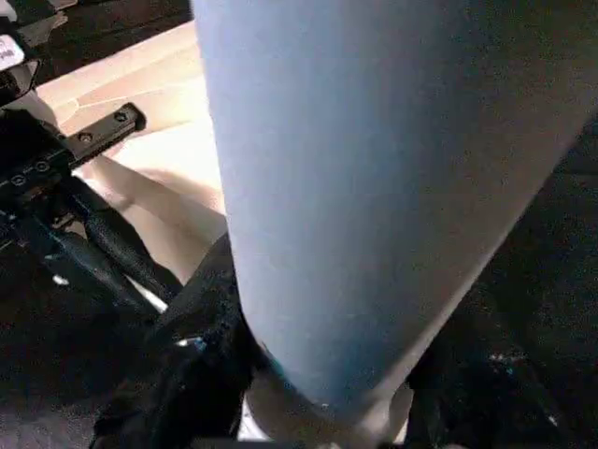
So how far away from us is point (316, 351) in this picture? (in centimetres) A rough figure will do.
Looks like 7 cm.
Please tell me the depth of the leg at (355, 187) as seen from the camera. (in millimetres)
I'd say 46 mm.
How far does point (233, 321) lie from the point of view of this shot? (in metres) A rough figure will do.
That's 0.07 m.
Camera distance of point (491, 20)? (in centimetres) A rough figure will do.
It's about 3 cm away.
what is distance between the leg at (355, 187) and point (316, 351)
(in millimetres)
Around 36 mm, point to point.
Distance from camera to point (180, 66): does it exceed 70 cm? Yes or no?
No
